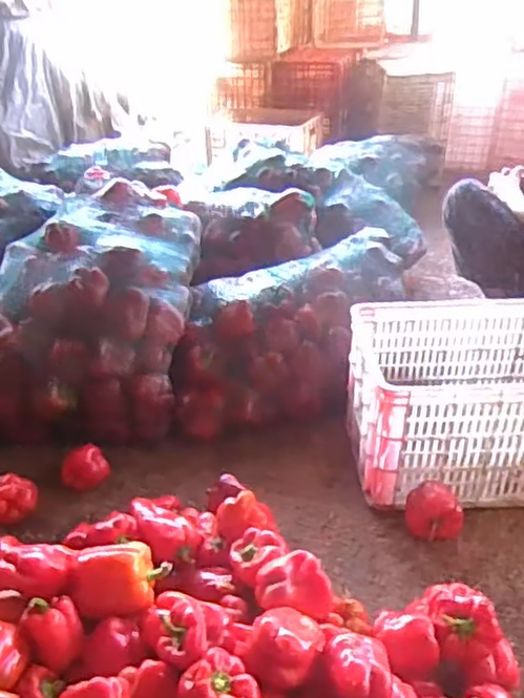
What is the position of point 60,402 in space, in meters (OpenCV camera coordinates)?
(-0.430, 0.115, 1.433)

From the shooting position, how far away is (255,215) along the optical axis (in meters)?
1.939

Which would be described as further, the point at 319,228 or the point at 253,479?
the point at 319,228

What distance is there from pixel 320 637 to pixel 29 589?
41.3 centimetres

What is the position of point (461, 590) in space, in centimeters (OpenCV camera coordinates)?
(29.7, 36.3, 102.5)

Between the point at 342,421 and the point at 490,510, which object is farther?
the point at 342,421

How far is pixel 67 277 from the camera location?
59.42 inches

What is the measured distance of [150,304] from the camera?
4.967 feet

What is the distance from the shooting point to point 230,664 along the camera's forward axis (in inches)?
32.33

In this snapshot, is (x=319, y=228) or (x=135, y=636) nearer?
(x=135, y=636)

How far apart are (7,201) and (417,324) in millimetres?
1152

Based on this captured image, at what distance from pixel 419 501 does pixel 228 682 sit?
60.2cm

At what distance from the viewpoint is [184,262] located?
169.6cm

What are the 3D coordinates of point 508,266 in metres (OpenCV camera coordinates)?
(0.633, -0.210, 1.829)

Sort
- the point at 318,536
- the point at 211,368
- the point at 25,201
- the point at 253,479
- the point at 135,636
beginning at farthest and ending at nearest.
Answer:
the point at 25,201, the point at 211,368, the point at 253,479, the point at 318,536, the point at 135,636

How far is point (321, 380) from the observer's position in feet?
5.137

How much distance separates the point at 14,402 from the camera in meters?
1.471

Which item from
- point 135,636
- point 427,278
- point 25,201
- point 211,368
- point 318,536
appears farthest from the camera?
point 427,278

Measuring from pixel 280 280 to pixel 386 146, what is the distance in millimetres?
1356

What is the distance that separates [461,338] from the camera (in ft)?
5.108

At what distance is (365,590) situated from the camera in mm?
1180

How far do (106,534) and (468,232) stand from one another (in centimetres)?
127.4

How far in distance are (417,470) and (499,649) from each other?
0.382 meters
